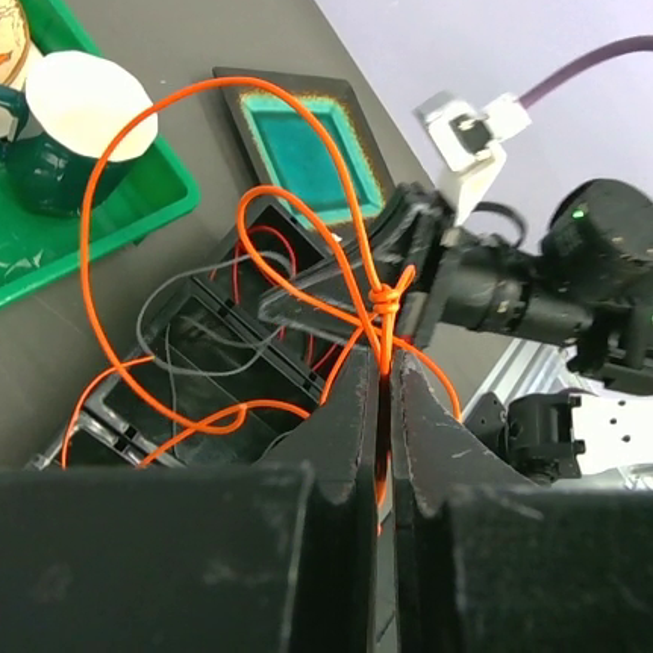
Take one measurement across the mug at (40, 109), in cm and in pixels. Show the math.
Actual size ≈ 9.5 cm
Endpoints: (5, 163), (78, 52)
Apparent size = sqrt((78 - 5)^2 + (163 - 52)^2) = 133 px
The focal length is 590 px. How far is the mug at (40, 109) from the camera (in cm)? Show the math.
Depth = focal length * actual size / apparent size = 590 * 9.5 / 133 = 42.1 cm
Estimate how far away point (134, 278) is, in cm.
49.1
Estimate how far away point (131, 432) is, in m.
0.368
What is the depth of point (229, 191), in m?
0.593
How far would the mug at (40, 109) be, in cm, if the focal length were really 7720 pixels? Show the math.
Depth = focal length * actual size / apparent size = 7720 * 9.5 / 133 = 551.4 cm
